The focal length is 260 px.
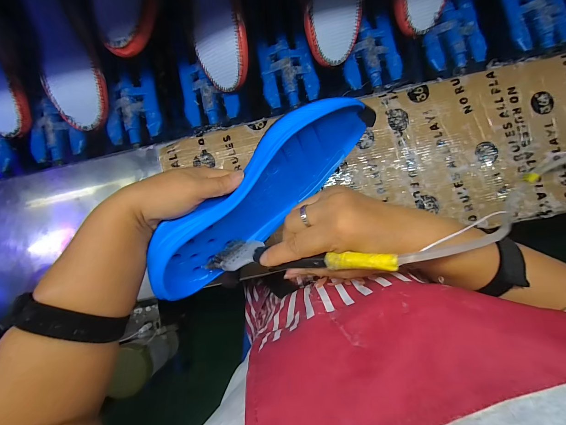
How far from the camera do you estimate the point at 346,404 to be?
0.143 m

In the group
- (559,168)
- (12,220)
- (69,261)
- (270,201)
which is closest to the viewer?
(69,261)

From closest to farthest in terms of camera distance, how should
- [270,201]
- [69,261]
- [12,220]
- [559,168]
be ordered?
1. [69,261]
2. [270,201]
3. [559,168]
4. [12,220]

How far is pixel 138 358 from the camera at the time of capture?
408 mm

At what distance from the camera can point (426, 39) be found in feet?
1.478

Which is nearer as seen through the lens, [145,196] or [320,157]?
[145,196]

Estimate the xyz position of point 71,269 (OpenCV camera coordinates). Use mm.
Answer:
(-171, 46, 213)

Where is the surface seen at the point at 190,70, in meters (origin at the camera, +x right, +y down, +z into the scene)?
(-0.161, -0.248, 0.460)

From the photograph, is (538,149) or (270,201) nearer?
(270,201)

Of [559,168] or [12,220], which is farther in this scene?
[12,220]

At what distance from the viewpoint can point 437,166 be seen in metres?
0.394

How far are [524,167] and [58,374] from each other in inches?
23.40

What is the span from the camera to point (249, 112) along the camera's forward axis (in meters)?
0.458

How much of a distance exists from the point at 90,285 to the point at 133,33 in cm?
33.0

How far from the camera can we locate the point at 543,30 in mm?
434

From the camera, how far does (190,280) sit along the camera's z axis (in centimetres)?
27.4

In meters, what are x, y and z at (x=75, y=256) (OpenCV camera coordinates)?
(-0.170, 0.036, 0.216)

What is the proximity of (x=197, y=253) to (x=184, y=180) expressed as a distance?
0.255 feet

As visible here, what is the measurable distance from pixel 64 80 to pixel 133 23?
16.4cm

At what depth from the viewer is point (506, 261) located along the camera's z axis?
221 millimetres

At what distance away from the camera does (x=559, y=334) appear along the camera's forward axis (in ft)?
0.508

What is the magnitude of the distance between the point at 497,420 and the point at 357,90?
45.0 cm

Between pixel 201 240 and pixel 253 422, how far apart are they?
0.161 m
